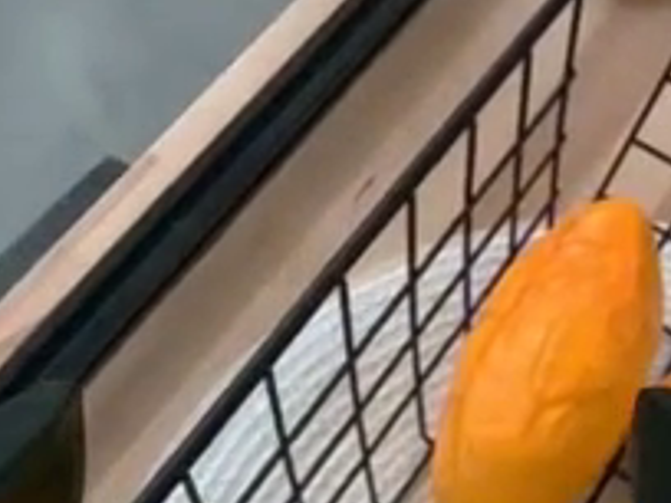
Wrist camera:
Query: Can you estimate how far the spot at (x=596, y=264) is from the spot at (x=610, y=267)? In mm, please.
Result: 4
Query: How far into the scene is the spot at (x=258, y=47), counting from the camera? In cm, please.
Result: 41.8
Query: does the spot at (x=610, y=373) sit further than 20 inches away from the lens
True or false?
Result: False.
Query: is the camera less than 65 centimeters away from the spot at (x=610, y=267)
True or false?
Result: True.
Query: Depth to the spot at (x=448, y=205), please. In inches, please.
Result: 15.1
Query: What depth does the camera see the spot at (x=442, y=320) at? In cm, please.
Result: 35.7
